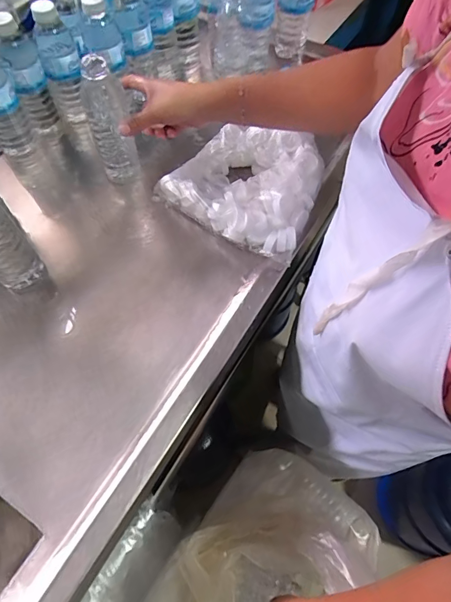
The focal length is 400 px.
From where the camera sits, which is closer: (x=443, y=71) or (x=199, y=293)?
(x=443, y=71)

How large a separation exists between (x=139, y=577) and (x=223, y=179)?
26.21 inches

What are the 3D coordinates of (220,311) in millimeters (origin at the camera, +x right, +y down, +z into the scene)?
(-7, 14, 511)

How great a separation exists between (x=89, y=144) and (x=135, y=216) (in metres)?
0.20

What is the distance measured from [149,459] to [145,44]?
617 millimetres

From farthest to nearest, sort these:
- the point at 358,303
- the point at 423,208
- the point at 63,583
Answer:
the point at 63,583, the point at 358,303, the point at 423,208

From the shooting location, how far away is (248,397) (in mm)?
1338

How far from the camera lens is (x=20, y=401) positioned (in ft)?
1.51

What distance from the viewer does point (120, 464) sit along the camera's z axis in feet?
1.39

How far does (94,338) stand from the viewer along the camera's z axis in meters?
0.49

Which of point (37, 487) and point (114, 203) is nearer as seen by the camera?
point (37, 487)

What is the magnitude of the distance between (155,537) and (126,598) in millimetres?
91

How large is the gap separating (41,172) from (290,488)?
2.098ft

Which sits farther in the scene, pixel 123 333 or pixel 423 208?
pixel 123 333

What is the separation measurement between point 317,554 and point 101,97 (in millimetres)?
661

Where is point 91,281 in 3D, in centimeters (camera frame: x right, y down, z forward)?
(-18.0, -2.6, 53.3)

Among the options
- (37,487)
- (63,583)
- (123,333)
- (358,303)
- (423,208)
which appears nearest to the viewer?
(423,208)

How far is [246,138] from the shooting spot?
0.61m

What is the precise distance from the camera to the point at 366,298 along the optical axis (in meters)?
0.30

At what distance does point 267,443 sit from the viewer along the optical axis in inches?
46.89

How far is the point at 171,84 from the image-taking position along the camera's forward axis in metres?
0.51

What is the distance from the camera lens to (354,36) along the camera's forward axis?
106.1 centimetres

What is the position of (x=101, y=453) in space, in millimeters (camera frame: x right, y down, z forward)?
(-137, 168, 436)
